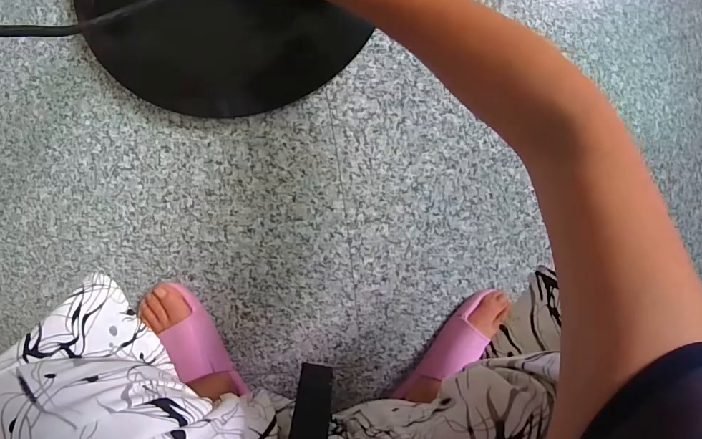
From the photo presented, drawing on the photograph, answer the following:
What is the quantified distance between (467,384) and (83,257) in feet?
1.581

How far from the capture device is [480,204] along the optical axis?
503 millimetres

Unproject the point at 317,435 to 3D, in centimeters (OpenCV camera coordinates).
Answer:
(-1.9, 18.2, 34.1)

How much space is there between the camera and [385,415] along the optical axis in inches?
13.88

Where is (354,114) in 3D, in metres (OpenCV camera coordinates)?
(0.006, -0.112, 0.468)

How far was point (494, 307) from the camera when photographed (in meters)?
0.498

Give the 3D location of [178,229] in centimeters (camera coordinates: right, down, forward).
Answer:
(-20.1, 1.3, 49.0)

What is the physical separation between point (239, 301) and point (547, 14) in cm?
51.4

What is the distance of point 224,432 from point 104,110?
0.390 metres

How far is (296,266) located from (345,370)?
156 mm

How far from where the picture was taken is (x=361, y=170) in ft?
1.585

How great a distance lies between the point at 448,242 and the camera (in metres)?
0.511

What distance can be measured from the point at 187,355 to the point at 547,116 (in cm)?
43.5

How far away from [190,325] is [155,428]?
10.84 inches

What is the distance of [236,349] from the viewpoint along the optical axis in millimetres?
528

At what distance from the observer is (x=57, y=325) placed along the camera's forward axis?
232mm

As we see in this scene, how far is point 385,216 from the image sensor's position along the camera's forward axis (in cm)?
49.7

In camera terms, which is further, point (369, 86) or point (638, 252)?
point (369, 86)

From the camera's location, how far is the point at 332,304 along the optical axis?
520mm
